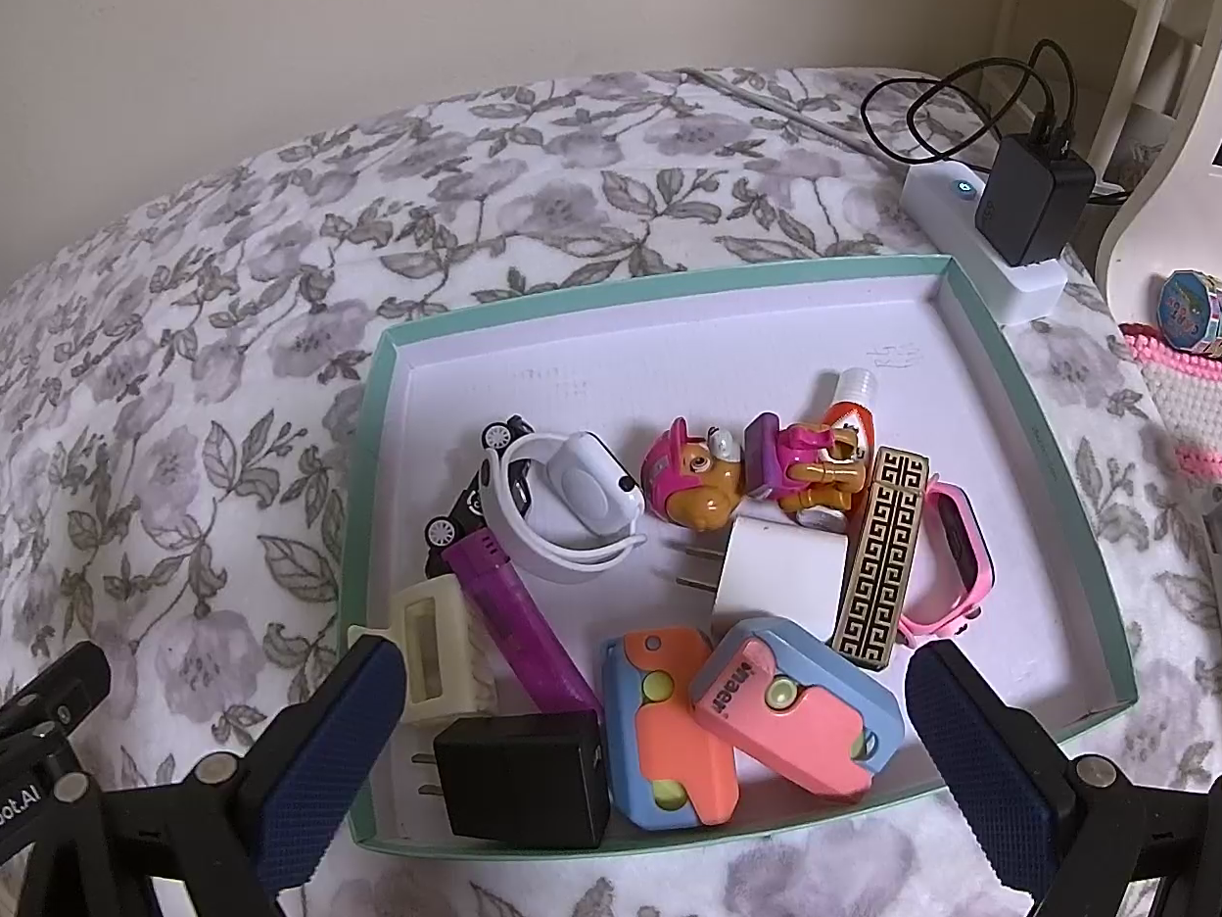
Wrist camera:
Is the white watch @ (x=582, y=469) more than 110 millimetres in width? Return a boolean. false
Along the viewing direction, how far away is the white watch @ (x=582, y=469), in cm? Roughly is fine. 22 centimetres
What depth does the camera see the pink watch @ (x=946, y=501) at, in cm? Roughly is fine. 22 centimetres
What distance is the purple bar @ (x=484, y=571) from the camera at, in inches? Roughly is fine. 8 inches
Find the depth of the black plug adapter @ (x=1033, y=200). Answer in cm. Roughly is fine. 23 centimetres
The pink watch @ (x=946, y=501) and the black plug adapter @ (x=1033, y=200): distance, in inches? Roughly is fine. 6 inches
